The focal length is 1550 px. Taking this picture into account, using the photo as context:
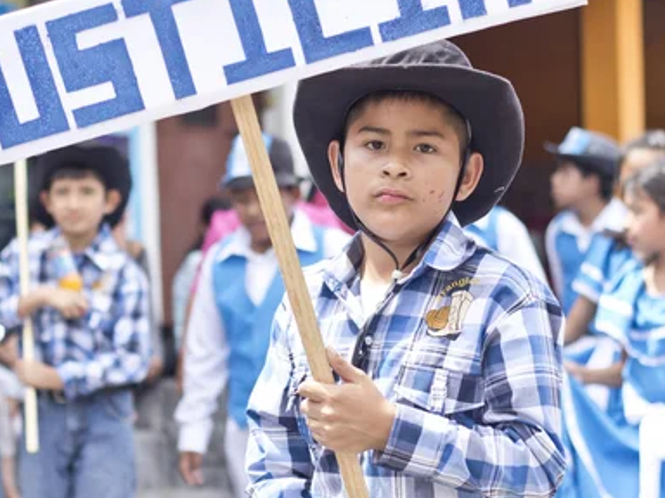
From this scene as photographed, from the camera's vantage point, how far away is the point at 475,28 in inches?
98.0

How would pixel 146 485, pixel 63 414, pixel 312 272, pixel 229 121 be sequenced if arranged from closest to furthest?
pixel 312 272 → pixel 63 414 → pixel 146 485 → pixel 229 121

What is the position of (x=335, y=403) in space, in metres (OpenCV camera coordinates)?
(0.00, 0.25, 2.46)

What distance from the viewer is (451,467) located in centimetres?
252

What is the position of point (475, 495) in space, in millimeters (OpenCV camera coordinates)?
(242, 418, 2636)

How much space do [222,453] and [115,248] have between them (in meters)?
3.04

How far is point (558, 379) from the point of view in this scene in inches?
106

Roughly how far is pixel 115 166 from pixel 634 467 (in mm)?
2244

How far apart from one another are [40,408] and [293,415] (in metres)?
3.13

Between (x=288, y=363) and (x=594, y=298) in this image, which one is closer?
(x=288, y=363)

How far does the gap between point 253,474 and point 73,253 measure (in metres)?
3.23

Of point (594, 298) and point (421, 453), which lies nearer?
point (421, 453)

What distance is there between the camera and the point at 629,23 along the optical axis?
42.5 ft

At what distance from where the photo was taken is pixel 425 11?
2.49 metres

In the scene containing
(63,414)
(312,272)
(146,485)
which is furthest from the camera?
(146,485)

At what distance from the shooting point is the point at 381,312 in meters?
2.72

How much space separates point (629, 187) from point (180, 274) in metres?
3.23

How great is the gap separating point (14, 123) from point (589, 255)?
4.25 m

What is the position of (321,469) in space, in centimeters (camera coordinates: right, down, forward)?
(-2, 39, 274)

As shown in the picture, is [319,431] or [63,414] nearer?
[319,431]

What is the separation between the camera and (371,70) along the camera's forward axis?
108 inches

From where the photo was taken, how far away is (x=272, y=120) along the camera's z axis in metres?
10.0

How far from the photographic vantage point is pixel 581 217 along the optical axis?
8332 mm
